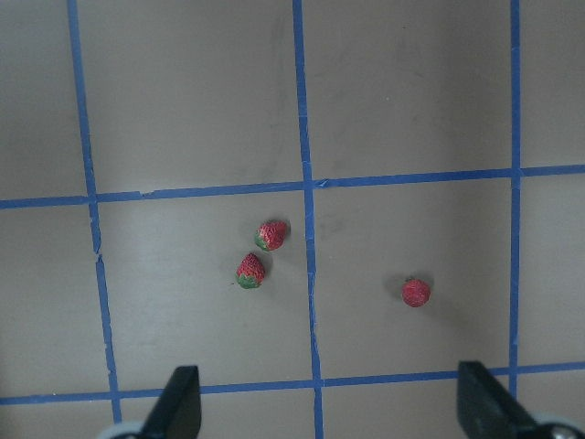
(1) How far should you strafe to line up with the small red strawberry at [250, 272]? Use a full sentence.
Solution: The left/right gap between the gripper fingers and the small red strawberry at [250, 272] measures 2.4 in to the left.
(2) How far is it, along the gripper's heading, from the fingertips to the small red strawberry at [250, 272]? Use a full sentence.
Solution: The along-axis distance from the fingertips to the small red strawberry at [250, 272] works out to 11.8 in.
